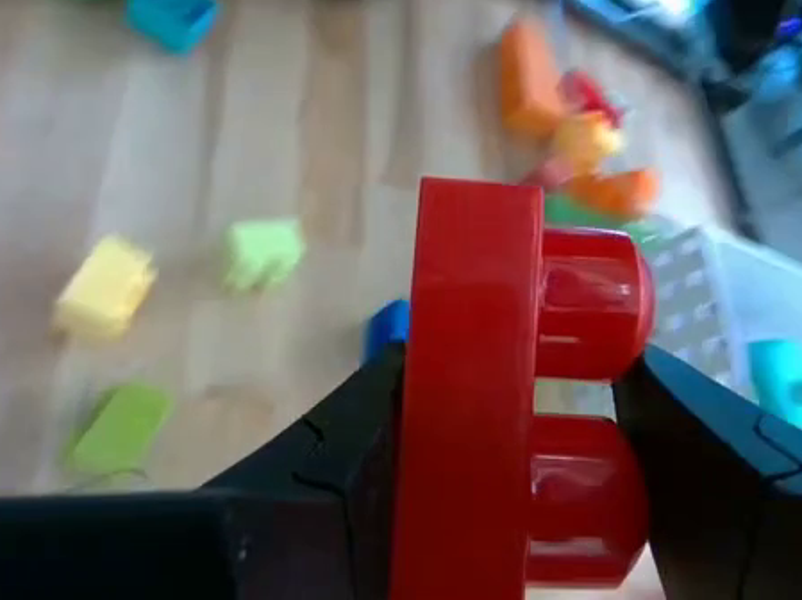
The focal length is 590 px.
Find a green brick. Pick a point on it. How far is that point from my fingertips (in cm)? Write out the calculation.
Where the fingertips would meet: at (529, 374), depth ≈ 10.9 cm
Green brick: at (113, 441), depth ≈ 20.5 cm
Ahead = object depth - fingertip depth = 20.5 - 10.9 = 9.6 cm
Right of the fingertips ≈ -13.8 cm
Down from the fingertips ≈ 4.1 cm
Distance = √(ahead² + right² + down²) = √(9.6² + (-13.8)² + 4.1²) = 17.3 cm
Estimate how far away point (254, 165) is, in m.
0.319
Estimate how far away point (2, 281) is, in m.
0.230
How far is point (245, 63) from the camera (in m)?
0.342
